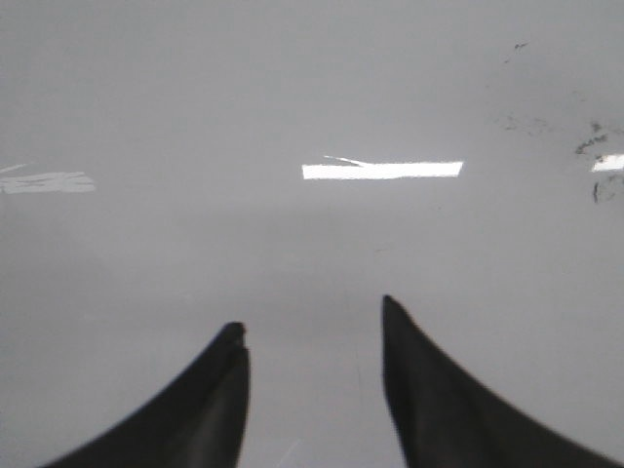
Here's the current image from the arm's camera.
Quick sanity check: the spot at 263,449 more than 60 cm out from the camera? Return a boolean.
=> False
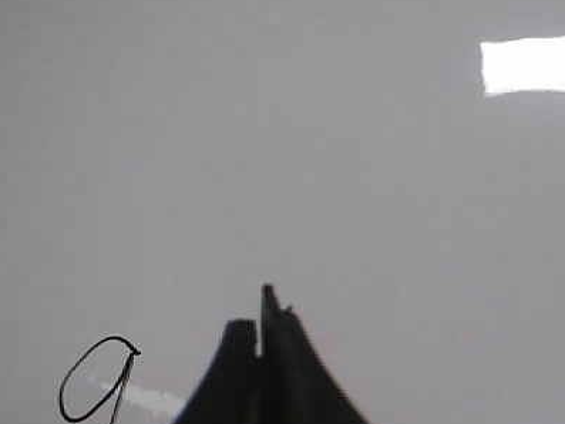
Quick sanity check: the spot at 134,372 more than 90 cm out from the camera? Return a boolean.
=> False
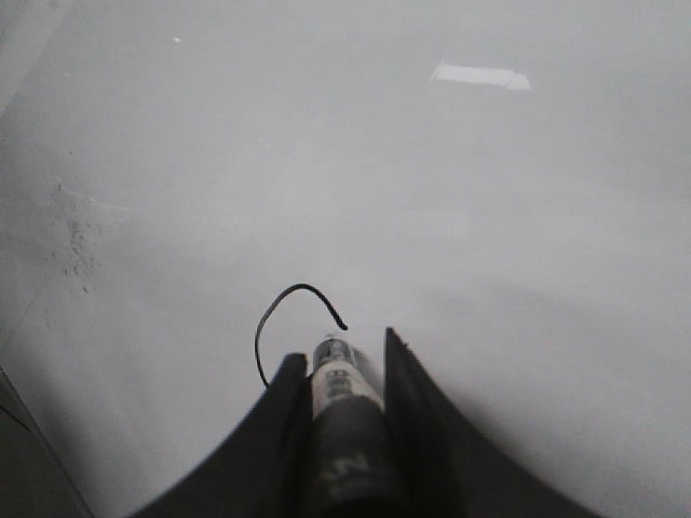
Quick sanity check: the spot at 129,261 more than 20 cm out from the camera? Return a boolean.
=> True
